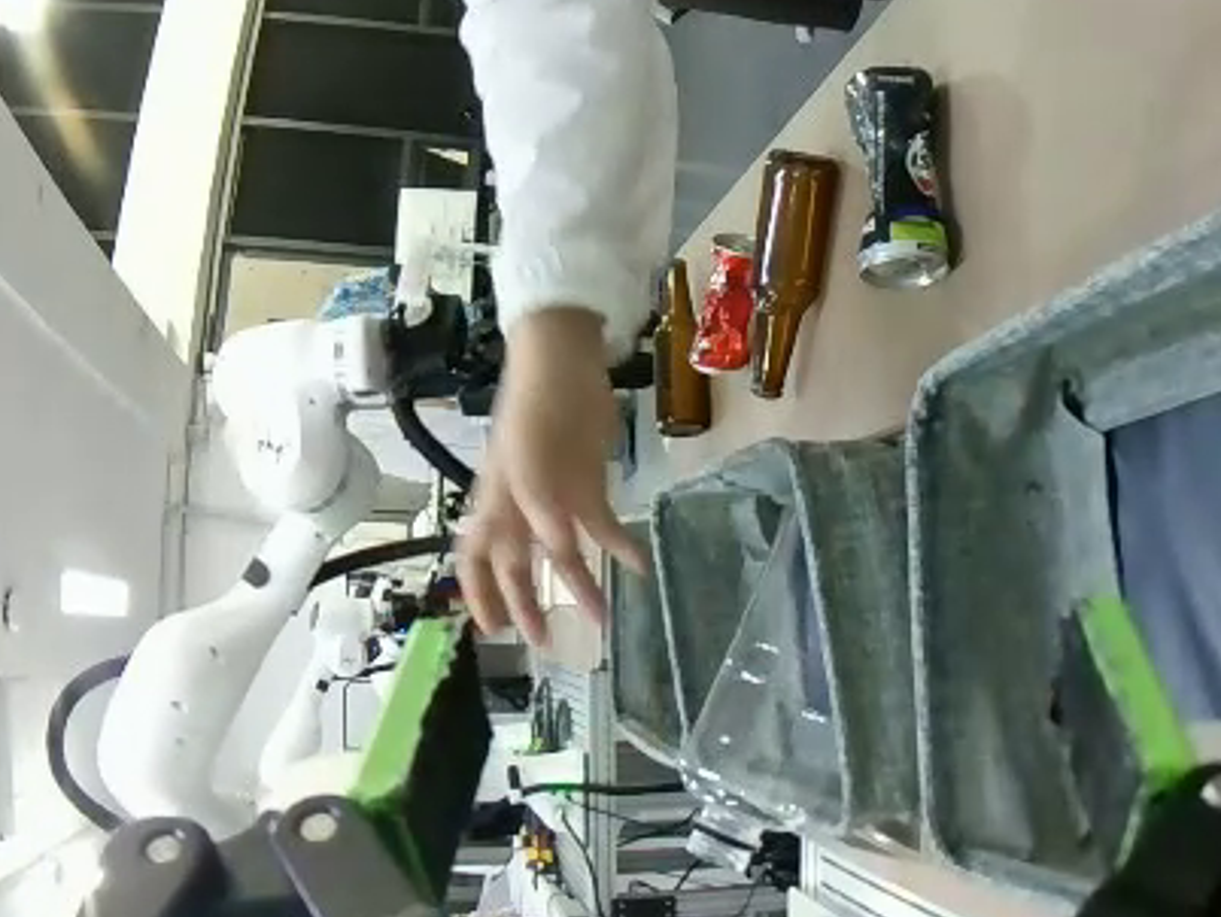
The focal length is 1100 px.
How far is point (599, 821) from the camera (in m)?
2.184
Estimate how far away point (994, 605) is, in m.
0.475
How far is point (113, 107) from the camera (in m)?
4.686
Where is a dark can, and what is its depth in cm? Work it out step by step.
Location: (903, 174)
Endpoints: (894, 69), (910, 287)
Size in the image = √((910 − 894)² + (287 − 69)²) = 219 px
Real size ≈ 13.1 cm
Depth = focal length × real size ÷ size in the image = 1100 × 13.1 ÷ 219 = 65.8 cm
